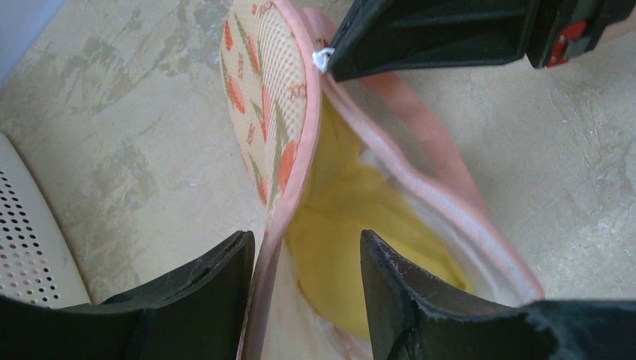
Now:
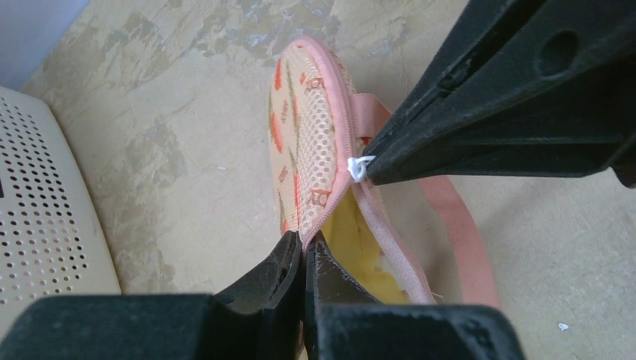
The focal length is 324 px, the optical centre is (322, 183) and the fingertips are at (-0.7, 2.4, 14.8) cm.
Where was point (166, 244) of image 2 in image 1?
[142, 266]
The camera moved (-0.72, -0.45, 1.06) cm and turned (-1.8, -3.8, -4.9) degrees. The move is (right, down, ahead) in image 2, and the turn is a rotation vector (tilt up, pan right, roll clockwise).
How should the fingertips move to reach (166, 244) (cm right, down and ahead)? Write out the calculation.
Match in image 1: (142, 266)
Lens distortion: small
With the camera's turn undone = (142, 266) rotated by (1.8, 3.8, 4.9) degrees = (165, 239)
Disparity in y = 239 - 244 = -5 px, too small to triangulate
Estimated depth ≈ 35.1 cm
Right of the camera = (x - centre x) · depth / focal length = (166 - 322) · 35.1 / 324 = -16.9 cm
Down from the camera = (y - centre y) · depth / focal length = (244 - 183) · 35.1 / 324 = 6.6 cm
From the fingertips = (right, down, depth) - fingertips = (-16.9, 6.6, 35.1) - (-0.7, 2.4, 14.8) = (-16.2, 4.2, 20.3) cm
If I closed now, would that point be between the fingertips? no
